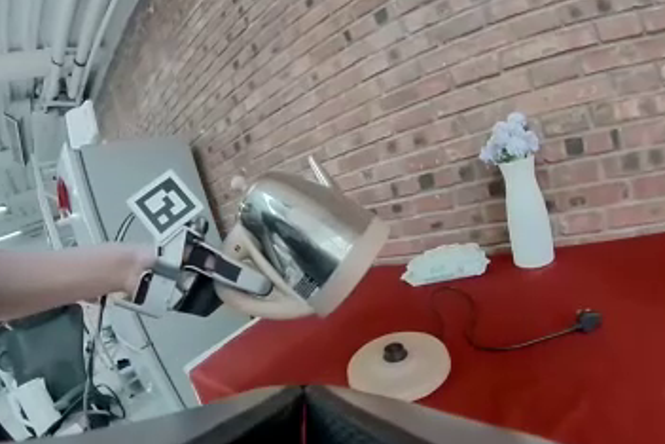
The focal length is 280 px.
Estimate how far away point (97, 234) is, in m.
0.956
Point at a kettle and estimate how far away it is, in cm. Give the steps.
Location: (296, 230)
Opposite edges: (237, 309), (342, 192)
Span in the image = √((342 − 237)² + (309 − 192)²) = 157 px
Actual span ≈ 19.3 cm
Distance from the camera = focal length × actual span / span in the image = 280 × 19.3 / 157 = 34.4 cm
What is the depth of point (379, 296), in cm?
69.2
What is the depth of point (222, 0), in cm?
95.7
